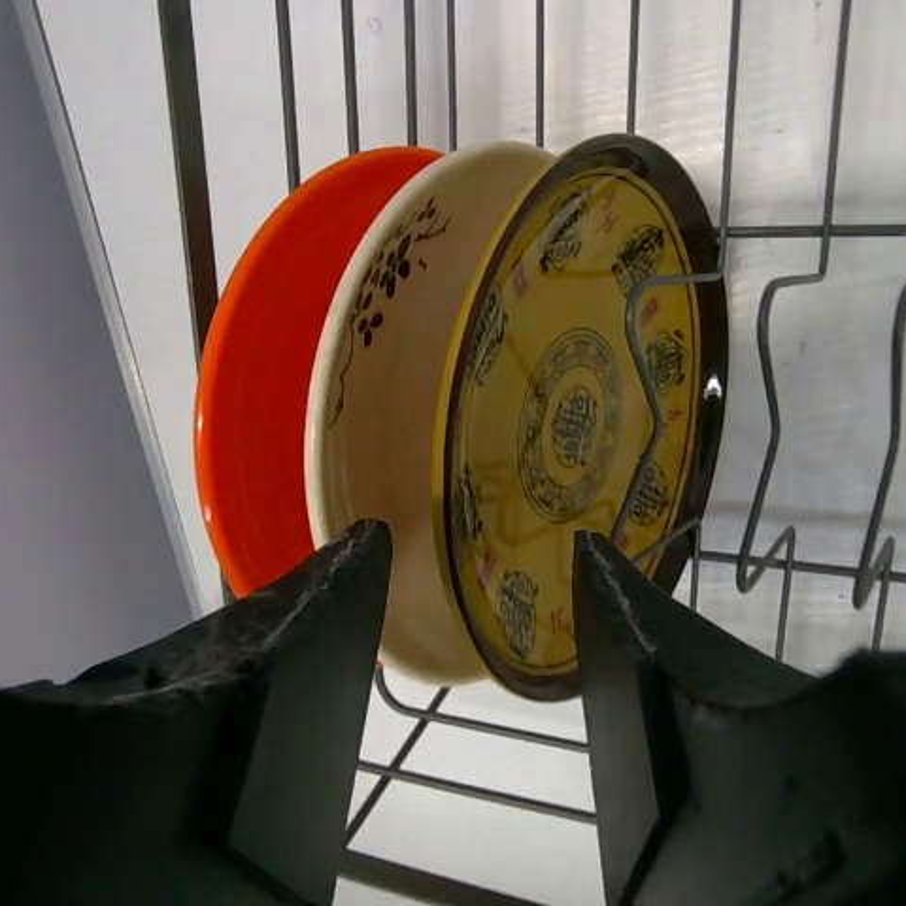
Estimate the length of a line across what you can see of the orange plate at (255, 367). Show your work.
Physical span ≈ 10.5 cm
Opposite edges: (221, 562), (353, 156)
Span in pixels = √((353 − 221)² + (562 − 156)²) = 427 px
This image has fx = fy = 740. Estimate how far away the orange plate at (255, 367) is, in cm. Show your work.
Distance from the camera = focal length × physical span ÷ span in pixels = 740 × 10.5 ÷ 427 = 18.2 cm
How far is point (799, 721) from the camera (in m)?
0.041
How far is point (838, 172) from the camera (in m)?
0.235
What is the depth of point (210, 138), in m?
0.304
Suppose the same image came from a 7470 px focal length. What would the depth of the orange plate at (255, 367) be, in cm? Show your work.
Distance from the camera = focal length × physical span ÷ span in pixels = 7470 × 10.5 ÷ 427 = 183.7 cm
